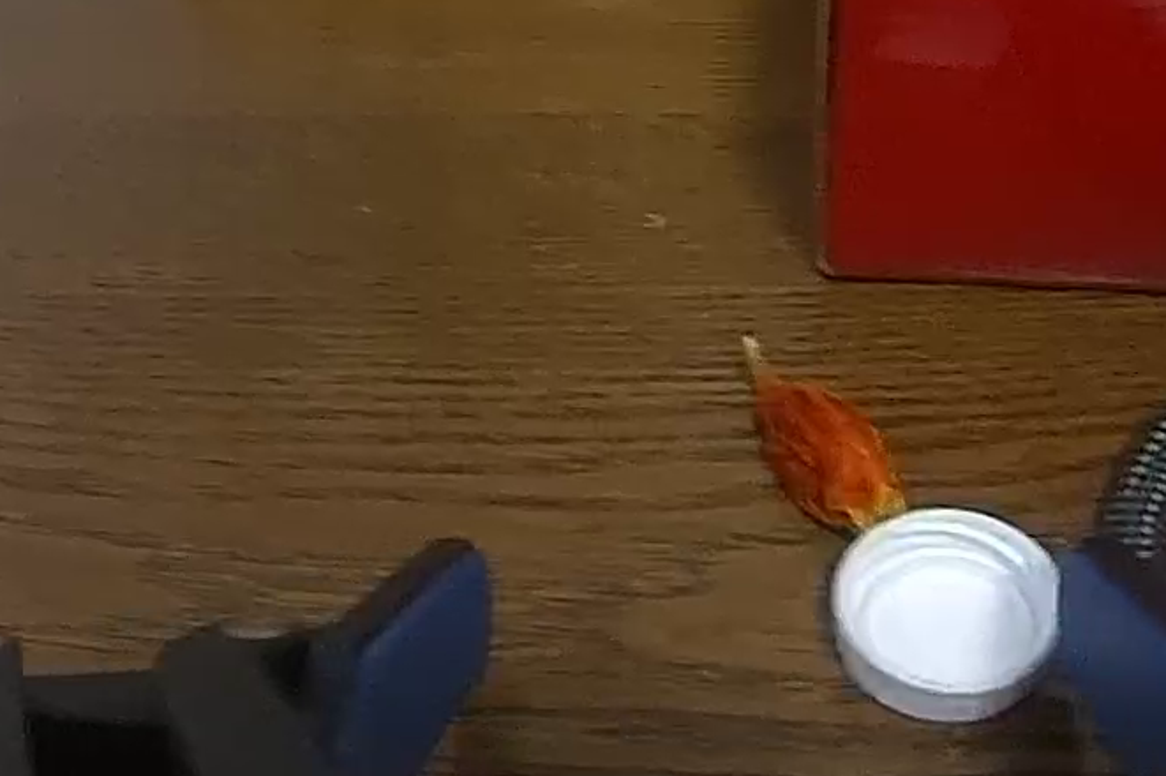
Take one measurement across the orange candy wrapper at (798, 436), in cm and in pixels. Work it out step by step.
Actual size ≈ 1.6 cm
Edge pixels: (761, 457), (857, 406)
Size in pixels = √((857 - 761)² + (457 - 406)²) = 109 px
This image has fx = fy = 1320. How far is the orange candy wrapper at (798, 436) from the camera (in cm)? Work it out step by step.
Distance from the camera = focal length × actual size / size in pixels = 1320 × 1.6 / 109 = 19.4 cm
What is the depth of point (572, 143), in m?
0.264
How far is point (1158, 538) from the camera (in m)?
0.174
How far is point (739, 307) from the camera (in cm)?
22.4
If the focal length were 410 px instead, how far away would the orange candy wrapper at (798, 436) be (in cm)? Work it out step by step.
Distance from the camera = focal length × actual size / size in pixels = 410 × 1.6 / 109 = 6.0 cm
